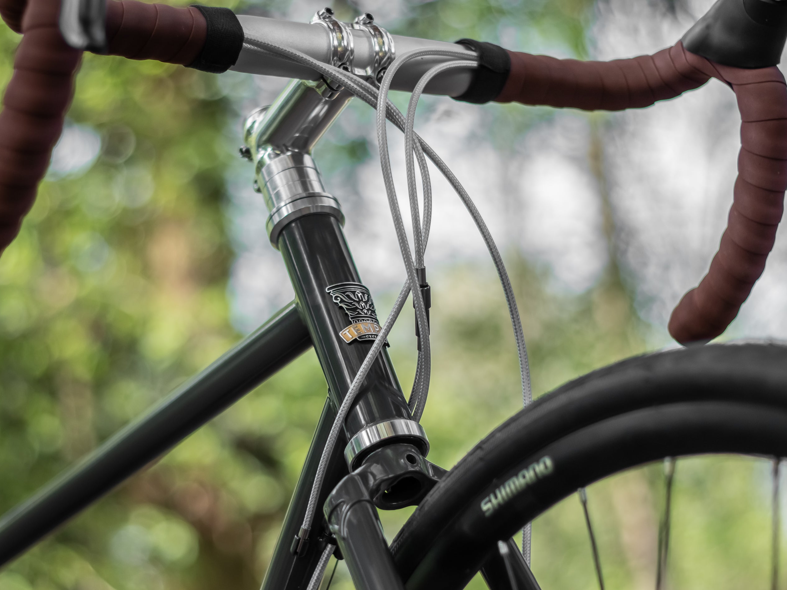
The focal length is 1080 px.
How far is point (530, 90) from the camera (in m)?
0.798
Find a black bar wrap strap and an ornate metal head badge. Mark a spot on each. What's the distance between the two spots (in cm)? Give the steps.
Black bar wrap strap: pixel (219, 40), depth ≈ 67.3 cm
Ornate metal head badge: pixel (356, 311), depth ≈ 71.3 cm
Difference in the image plane ≈ 18.9 cm
Depth difference = 71.3 - 67.3 = 4.0 cm
Straight-line distance = √(difference in the image plane² + depth difference²) = √(18.9² + 4.0²) = 19.3 cm
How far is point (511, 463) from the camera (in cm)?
58.6
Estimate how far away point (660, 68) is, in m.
0.785
